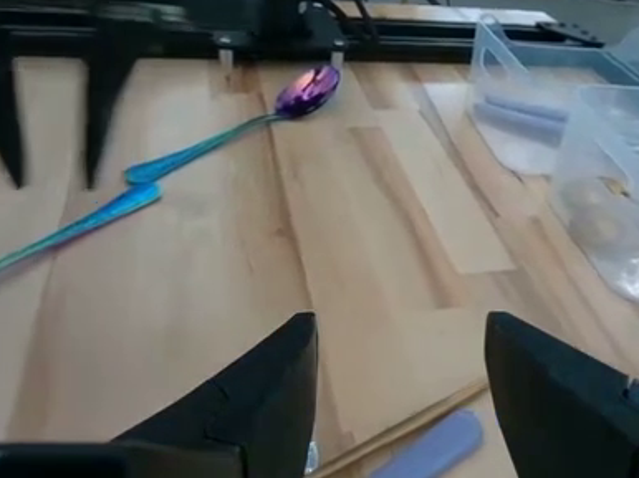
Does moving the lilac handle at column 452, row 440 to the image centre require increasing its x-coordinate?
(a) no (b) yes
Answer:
a
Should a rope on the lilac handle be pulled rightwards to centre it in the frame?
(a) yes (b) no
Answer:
b
